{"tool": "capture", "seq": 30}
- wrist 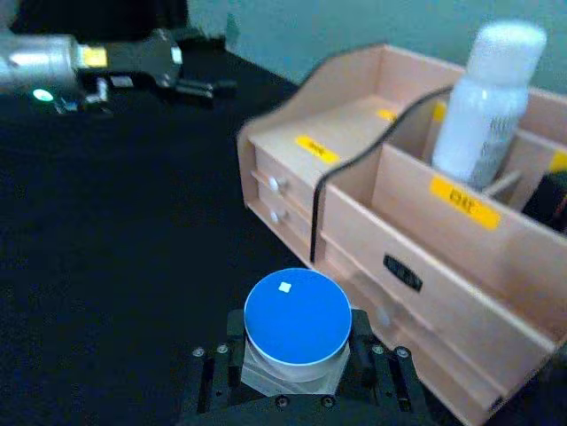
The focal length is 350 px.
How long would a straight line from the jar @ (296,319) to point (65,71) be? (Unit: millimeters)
Around 324 millimeters
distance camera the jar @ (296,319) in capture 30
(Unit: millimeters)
Around 154 millimeters
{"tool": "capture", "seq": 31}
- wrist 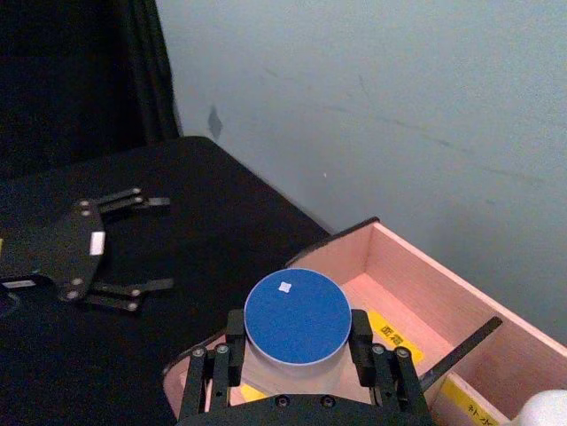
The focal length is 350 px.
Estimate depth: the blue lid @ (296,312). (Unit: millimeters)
Around 154 millimeters
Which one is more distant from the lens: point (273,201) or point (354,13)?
Point (273,201)
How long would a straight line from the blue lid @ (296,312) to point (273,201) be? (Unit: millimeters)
Around 406 millimeters
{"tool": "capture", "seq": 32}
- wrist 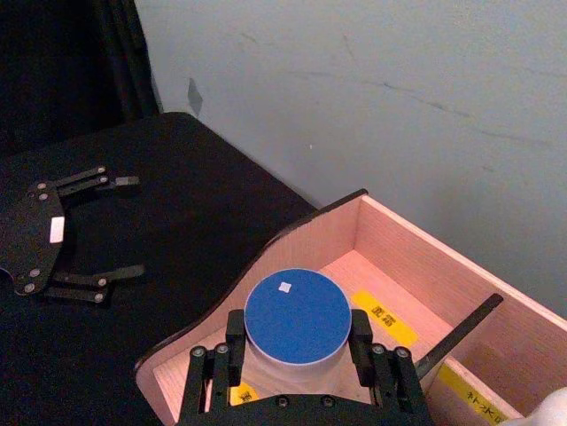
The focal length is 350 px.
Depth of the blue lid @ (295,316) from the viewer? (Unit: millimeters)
Around 152 millimeters
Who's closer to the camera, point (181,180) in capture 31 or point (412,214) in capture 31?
Point (412,214) in capture 31
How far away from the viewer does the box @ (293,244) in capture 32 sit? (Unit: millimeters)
Around 235 millimeters
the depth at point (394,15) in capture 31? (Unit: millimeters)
Around 298 millimeters
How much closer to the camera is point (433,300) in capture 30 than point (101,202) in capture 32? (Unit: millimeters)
283 millimeters
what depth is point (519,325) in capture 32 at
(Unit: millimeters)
Around 187 millimeters
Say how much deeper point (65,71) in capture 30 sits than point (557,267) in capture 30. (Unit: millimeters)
Around 128 millimeters
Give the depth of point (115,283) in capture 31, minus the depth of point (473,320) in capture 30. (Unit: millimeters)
229 millimeters
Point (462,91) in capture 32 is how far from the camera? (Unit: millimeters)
Around 255 millimeters
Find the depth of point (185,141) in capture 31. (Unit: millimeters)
Around 744 millimeters
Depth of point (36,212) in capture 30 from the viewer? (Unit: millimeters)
Around 379 millimeters
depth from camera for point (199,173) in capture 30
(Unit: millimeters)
Around 432 millimeters
